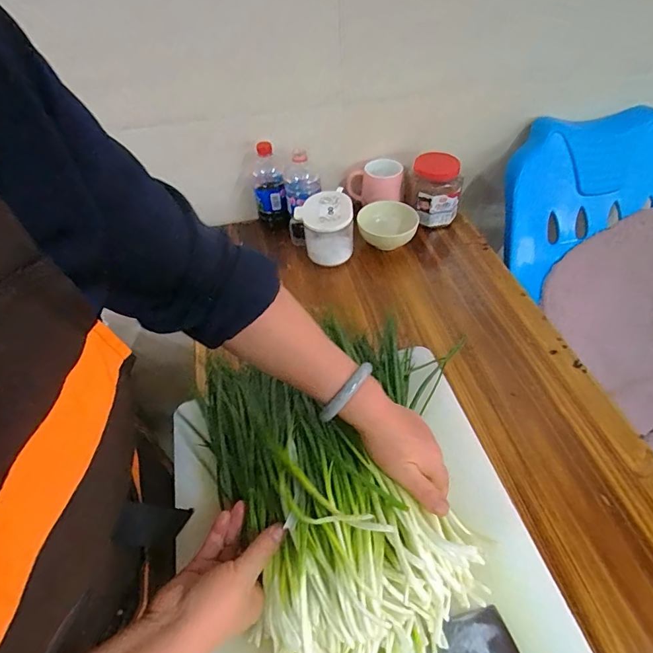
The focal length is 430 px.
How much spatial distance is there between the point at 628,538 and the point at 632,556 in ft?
0.062

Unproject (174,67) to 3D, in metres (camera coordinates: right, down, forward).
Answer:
(-0.308, -0.529, 0.903)

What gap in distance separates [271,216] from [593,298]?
0.775m

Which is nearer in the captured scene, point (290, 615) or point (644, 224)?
point (290, 615)

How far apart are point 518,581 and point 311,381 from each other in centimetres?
31.6

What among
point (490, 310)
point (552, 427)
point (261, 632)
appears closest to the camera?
point (261, 632)

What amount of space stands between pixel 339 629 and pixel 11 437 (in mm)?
297

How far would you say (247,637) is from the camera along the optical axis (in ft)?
1.352

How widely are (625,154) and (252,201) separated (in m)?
0.830

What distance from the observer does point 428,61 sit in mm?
744

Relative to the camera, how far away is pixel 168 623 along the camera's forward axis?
1.045 feet

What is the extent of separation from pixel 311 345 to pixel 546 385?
40.7cm

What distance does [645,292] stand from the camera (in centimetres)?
98.6

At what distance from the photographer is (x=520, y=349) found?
657 millimetres

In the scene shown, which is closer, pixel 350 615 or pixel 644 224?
pixel 350 615

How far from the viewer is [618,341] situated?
99.8cm

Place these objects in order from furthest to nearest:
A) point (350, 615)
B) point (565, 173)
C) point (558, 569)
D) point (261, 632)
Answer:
point (565, 173), point (558, 569), point (261, 632), point (350, 615)

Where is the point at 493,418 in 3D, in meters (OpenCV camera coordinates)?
(0.233, 0.128, 0.576)

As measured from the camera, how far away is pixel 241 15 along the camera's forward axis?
0.841 metres

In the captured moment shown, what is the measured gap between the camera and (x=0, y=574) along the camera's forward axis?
0.182 m

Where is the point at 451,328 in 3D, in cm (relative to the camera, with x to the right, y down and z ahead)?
(20.6, 0.3, 68.5)

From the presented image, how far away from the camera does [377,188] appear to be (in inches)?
35.36
